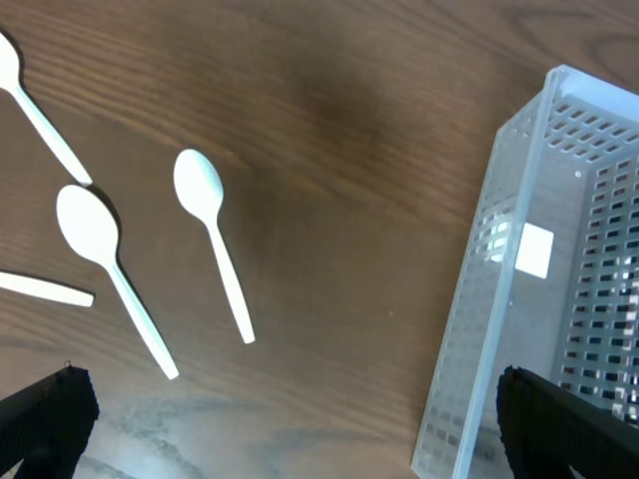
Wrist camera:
How much distance separates the camera from pixel <116, 374>? Use cm. A rough figure will do. Leave out the unit.

32

Camera-to-pixel <205, 397> range? Use cm. A rough figure will do. Leave out the unit.

33

Is pixel <625, 441> nearer the camera than pixel <252, 117> is? Yes or no?

Yes.

How far is pixel <314, 155> from where the picture was taken? Use cm. A rough figure will do. Leave out the unit.

38

For the log: distance between pixel <205, 397> and pixel <621, 20>? Use cm. A rough figure will do. Leave out the unit.

57

